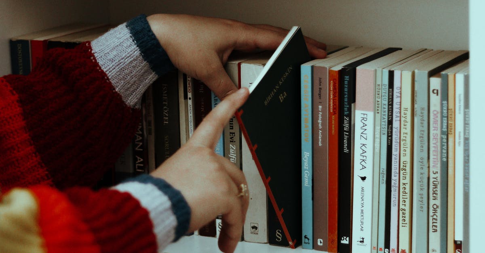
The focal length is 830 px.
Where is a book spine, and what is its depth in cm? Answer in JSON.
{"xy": [321, 159], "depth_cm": 85.5}
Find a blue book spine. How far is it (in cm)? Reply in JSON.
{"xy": [306, 159], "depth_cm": 86.2}
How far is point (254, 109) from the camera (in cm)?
79.2
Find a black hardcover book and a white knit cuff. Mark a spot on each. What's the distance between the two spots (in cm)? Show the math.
Black hardcover book: pixel (278, 135), depth ≈ 83.2 cm
White knit cuff: pixel (123, 64), depth ≈ 85.1 cm
Offset in the image plane ≈ 17.4 cm
Depth offset = 85.1 − 83.2 = 1.9 cm
Straight-line distance = √(offset in the image plane² + depth offset²) = √(17.4² + 1.9²) = 17.5 cm
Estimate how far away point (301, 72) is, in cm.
84.2
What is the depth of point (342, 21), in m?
0.997
